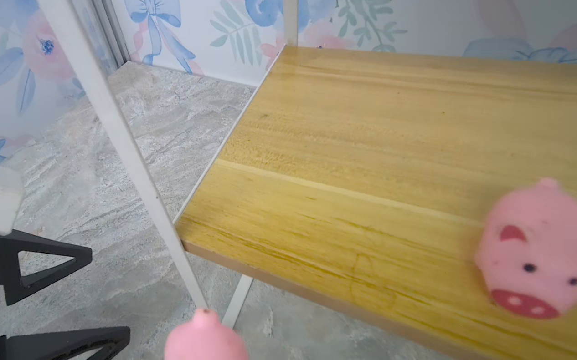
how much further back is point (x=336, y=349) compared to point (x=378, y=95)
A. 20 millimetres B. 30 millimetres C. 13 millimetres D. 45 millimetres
D
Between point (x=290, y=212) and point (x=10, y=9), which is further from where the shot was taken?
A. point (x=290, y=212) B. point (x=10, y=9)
B
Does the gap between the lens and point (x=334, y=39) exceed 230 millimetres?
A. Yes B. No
A
